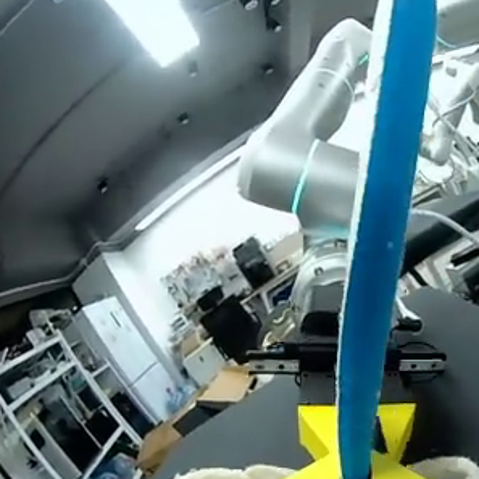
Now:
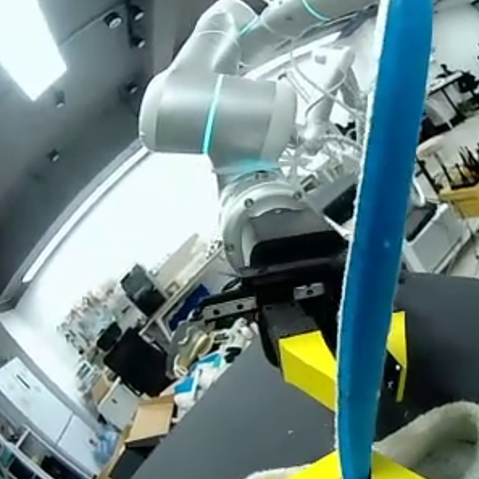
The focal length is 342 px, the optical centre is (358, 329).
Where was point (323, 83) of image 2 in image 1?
[451, 97]
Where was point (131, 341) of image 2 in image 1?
[231, 307]
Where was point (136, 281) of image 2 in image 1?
[248, 252]
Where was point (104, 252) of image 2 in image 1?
[221, 218]
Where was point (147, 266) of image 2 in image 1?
[262, 241]
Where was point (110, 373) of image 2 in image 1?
[203, 332]
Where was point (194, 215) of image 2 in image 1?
hidden
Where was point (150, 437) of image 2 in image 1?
[221, 402]
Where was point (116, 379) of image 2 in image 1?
[208, 339]
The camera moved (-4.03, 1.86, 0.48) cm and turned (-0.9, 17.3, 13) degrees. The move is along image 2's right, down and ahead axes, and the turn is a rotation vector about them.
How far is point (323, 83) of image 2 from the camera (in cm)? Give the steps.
In image 1: (451, 97)
Lens distortion: too large to triangulate
Estimated depth ≈ 109.9 cm
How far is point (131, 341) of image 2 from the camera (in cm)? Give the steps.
In image 1: (231, 307)
Lens distortion: too large to triangulate
Estimated depth ≈ 285.4 cm
